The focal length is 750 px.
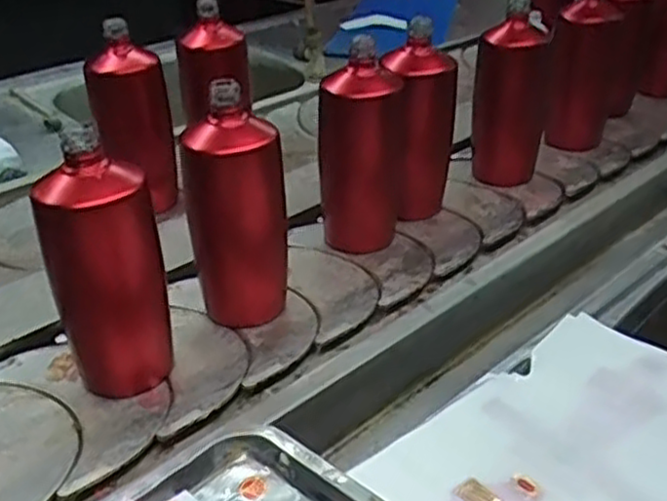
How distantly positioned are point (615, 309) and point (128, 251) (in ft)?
1.556

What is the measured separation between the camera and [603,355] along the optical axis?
0.600 metres

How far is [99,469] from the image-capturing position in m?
0.508

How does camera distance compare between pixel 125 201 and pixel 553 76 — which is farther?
pixel 553 76

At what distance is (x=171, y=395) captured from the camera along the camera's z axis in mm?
584

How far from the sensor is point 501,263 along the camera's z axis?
73.5 cm

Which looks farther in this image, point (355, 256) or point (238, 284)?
point (355, 256)

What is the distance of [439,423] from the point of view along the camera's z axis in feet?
1.807

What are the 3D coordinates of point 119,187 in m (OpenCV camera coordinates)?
(-0.152, -0.045, 0.530)

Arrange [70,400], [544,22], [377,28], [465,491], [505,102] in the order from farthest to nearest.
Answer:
[377,28], [544,22], [505,102], [70,400], [465,491]

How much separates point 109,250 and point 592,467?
0.375 meters

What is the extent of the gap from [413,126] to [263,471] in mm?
432

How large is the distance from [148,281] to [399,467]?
23.1 centimetres

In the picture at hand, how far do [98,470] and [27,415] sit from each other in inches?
3.97

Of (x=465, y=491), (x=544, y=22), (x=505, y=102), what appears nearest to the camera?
(x=465, y=491)

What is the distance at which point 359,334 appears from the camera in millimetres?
654

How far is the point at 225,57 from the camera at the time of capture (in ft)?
2.914

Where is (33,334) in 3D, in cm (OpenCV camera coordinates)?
(-26.1, 7.3, 64.8)

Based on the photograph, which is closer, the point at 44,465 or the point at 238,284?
the point at 44,465

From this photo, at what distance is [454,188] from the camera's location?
2.903ft

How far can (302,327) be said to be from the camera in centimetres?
65.3

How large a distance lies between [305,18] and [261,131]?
80.7 centimetres

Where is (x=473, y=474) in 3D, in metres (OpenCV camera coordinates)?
(0.096, 0.154, 0.514)
